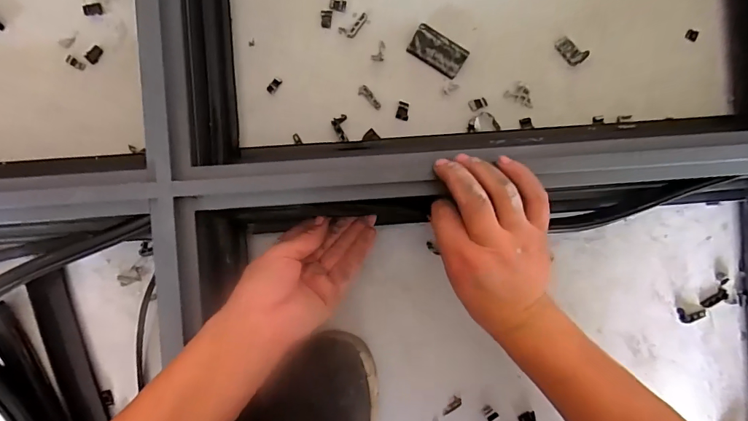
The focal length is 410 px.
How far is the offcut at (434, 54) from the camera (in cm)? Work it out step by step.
Edge pixels: (413, 35), (462, 66)
Actual size ≈ 5.7 cm
Size in the image = √((462 − 413)² + (66 − 35)²) = 58 px
Distance = focal length × actual size ÷ size in the image = 410 × 5.7 ÷ 58 = 40.3 cm
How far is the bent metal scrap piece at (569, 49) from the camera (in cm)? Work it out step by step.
Edge pixels: (555, 41), (585, 60)
Actual size ≈ 3.5 cm
Size in the image = √((585 − 555)² + (60 − 41)²) = 36 px
Distance = focal length × actual size ÷ size in the image = 410 × 3.5 ÷ 36 = 39.9 cm
